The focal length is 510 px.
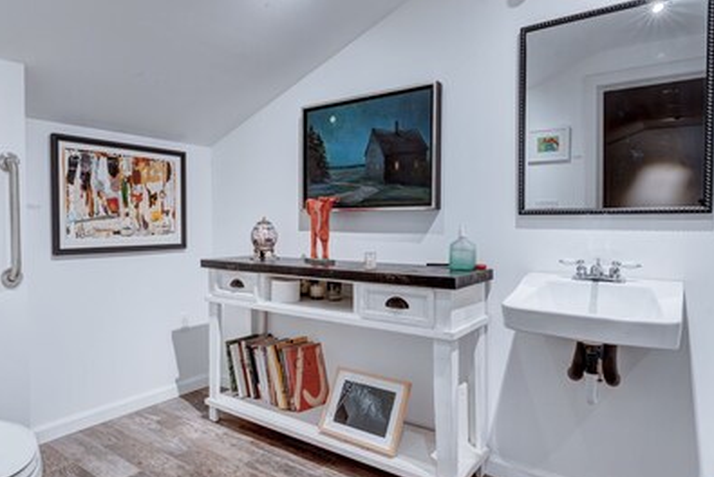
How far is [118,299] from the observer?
2654 millimetres

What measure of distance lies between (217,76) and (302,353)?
1448mm

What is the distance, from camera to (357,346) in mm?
2625

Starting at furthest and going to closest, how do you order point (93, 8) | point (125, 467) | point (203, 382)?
point (203, 382) > point (125, 467) > point (93, 8)

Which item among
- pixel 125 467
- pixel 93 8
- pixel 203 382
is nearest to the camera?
pixel 93 8

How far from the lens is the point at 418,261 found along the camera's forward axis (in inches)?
96.5

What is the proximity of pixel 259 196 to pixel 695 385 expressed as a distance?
2151 mm

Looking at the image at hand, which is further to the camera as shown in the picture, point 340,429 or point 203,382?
point 203,382

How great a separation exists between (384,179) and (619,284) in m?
1.07

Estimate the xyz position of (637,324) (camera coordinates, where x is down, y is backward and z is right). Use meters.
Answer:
(0.25, -1.60, 0.80)

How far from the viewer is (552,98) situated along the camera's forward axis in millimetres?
2101

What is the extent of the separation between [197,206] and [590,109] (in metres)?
2.18

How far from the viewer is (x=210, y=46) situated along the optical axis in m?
2.22

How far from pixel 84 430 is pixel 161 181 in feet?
4.57

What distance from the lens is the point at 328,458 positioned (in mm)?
2358

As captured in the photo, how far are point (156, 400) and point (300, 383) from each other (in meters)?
0.94

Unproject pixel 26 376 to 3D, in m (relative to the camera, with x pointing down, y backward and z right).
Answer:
(0.59, -2.02, -1.41)

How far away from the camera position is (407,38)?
2420 millimetres

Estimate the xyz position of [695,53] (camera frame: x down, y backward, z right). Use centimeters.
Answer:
(-62, -187, 112)

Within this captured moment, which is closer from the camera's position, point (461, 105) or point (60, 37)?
point (60, 37)

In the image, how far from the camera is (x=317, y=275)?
7.11 feet

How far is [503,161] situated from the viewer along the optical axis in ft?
7.28

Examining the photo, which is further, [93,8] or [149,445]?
[149,445]
